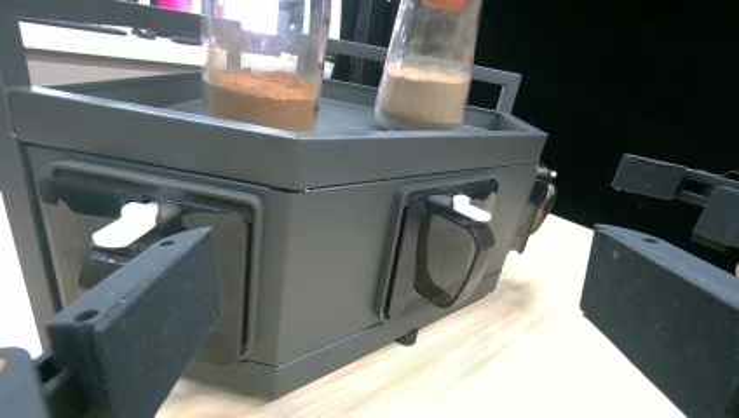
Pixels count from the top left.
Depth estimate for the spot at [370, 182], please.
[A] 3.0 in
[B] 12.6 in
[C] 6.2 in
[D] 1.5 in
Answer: [C]
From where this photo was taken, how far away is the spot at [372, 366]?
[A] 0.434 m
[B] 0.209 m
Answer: [B]
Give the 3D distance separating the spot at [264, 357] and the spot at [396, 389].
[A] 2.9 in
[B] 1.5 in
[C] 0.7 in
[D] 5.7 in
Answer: [A]
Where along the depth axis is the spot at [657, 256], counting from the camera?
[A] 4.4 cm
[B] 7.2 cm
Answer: [B]
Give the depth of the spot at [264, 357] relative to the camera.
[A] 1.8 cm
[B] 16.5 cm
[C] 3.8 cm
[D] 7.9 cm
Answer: [B]
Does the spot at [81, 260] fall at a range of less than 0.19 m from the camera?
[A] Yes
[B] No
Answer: [A]
